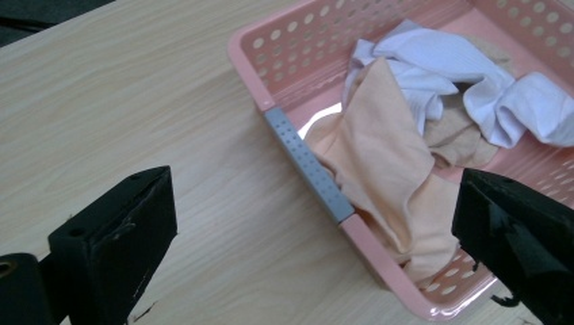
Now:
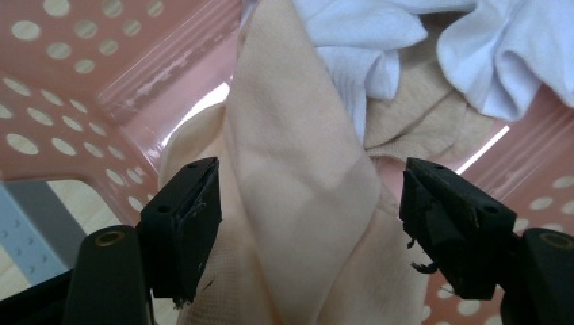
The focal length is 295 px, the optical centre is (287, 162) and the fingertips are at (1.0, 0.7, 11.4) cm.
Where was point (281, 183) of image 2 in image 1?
[379, 149]
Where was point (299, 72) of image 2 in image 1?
[392, 96]
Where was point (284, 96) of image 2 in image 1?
[384, 106]
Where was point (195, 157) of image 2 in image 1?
[319, 141]
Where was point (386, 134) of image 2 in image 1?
[434, 140]
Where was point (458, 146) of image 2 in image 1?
[476, 158]
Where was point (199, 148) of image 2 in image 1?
[323, 135]
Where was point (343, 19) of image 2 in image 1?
[413, 77]
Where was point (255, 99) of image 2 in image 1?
[365, 108]
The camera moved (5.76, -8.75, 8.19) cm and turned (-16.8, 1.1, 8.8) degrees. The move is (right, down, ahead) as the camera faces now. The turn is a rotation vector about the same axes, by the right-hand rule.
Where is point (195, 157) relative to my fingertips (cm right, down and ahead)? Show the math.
In image 1: (319, 141)
Lens distortion: small
With the camera's turn undone = (319, 141) rotated by (16.8, -1.1, -8.8) degrees = (304, 45)
Shift in y = 45 - 157 = -112 px
Pixels from centre = 45 - 162 = -117 px
Depth = (focal length * move down - pixels from centre * move ahead) / shift = (295 * (-8.75) - (-117) * 8.19) / (-112) = (-2581.25 - (-958.23)) / (-112) = -1623.02 / (-112) = 14.5 cm
Right of the camera = (x - centre x) * depth / focal length = (195 - 287) * 14.5 / 295 = -4.5 cm
Down from the camera = (y - centre y) * depth / focal length = (157 - 162) * 14.5 / 295 = -0.2 cm
From the fingertips = (right, down, depth) - fingertips = (-4.5, -0.2, 14.5) - (1.0, 0.7, 11.4) = (-5.5, -0.9, 3.1) cm
Between the fingers? no
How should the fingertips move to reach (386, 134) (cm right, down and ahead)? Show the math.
In image 1: (434, 140)
Lens distortion: small
With the camera's turn undone = (434, 140) rotated by (16.8, -1.1, -8.8) degrees = (426, 25)
Shift in y = 25 - 134 = -109 px
Pixels from centre = 25 - 162 = -137 px
Depth = (focal length * move down - pixels from centre * move ahead) / shift = (295 * (-8.75) - (-137) * 8.19) / (-109) = (-2581.25 - (-1122.03)) / (-109) = -1459.22 / (-109) = 13.4 cm
Right of the camera = (x - centre x) * depth / focal length = (386 - 287) * 13.4 / 295 = 4.5 cm
Down from the camera = (y - centre y) * depth / focal length = (134 - 162) * 13.4 / 295 = -1.3 cm
From the fingertips = (right, down, depth) - fingertips = (4.5, -1.3, 13.4) - (1.0, 0.7, 11.4) = (3.5, -2.0, 2.0) cm
Between the fingers? no
